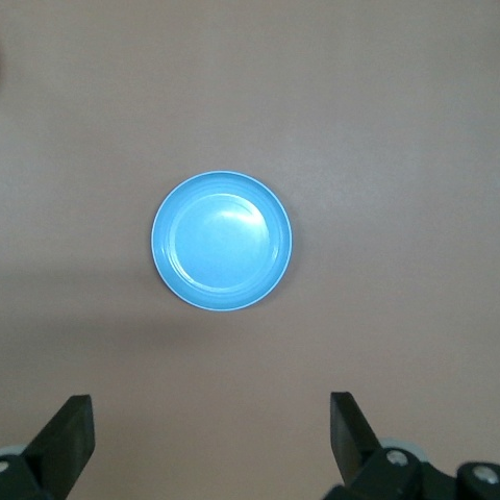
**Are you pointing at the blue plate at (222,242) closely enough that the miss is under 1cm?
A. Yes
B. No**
B. No

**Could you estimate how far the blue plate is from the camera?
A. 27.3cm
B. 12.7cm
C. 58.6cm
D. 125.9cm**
C. 58.6cm

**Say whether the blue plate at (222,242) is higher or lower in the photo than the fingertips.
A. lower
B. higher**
B. higher

